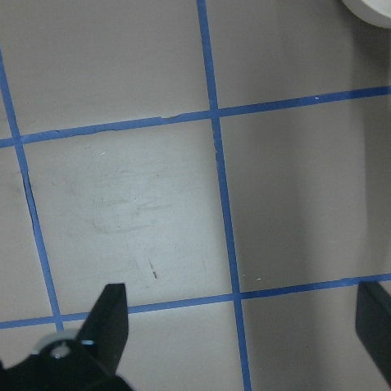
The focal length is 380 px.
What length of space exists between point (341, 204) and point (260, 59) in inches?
7.99

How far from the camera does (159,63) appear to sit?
44.5cm

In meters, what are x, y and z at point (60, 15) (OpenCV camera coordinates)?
(-0.152, -0.203, 0.438)

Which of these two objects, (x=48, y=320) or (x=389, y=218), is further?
(x=48, y=320)

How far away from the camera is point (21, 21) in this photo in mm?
441

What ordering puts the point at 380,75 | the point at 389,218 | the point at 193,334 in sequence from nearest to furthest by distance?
the point at 380,75 → the point at 389,218 → the point at 193,334

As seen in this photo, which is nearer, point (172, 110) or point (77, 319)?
point (172, 110)

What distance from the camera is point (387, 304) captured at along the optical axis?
12.2 centimetres

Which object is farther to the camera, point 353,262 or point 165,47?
point 353,262

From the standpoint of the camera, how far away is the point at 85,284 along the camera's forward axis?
505 mm

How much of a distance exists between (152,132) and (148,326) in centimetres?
25.6

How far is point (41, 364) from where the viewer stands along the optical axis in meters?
0.097

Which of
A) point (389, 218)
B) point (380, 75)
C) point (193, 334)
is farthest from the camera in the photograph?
point (193, 334)

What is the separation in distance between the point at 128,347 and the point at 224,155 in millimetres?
288

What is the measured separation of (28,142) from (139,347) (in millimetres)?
302

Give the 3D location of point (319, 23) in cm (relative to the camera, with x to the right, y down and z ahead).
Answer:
(14.1, -19.6, 43.0)

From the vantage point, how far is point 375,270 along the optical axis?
48.9cm

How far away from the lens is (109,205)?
48.3cm

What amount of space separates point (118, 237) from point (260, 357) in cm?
25.2

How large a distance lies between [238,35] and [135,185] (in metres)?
0.214

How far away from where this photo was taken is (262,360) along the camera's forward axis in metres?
0.520

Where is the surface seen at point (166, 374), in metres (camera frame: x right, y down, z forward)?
(-0.039, 0.247, 0.530)

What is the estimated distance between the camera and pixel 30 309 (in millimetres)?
515
